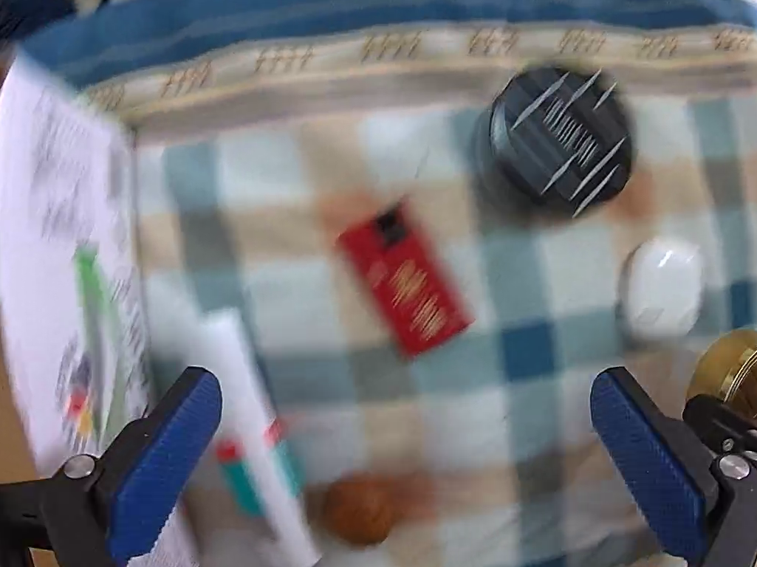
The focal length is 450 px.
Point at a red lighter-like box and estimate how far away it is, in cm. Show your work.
Pixel: (390, 250)
Edges: (370, 219), (442, 342)
Apparent size = sqrt((442 - 370)^2 + (342 - 219)^2) = 143 px
True size: about 6.3 cm
Distance from the camera = focal length * true size / apparent size = 450 * 6.3 / 143 = 19.8 cm
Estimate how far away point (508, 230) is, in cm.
20.4
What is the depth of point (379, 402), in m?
0.198
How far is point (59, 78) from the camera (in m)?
0.187
